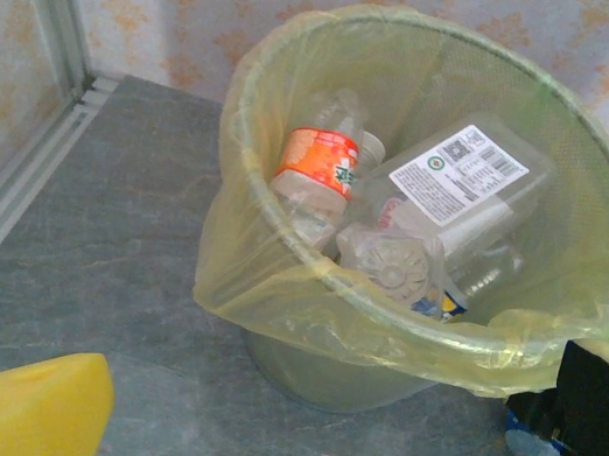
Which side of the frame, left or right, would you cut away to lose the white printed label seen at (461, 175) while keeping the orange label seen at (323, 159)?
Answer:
right
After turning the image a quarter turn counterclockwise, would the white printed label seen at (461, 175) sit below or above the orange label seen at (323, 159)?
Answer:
above
